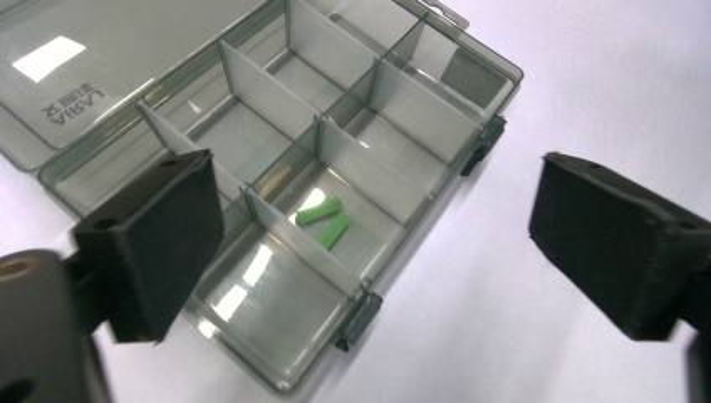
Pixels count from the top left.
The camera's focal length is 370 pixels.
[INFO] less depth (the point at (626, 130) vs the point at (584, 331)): point at (584, 331)
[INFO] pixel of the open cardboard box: No open cardboard box visible
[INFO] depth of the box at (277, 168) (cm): 16.2
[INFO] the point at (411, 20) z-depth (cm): 21.0
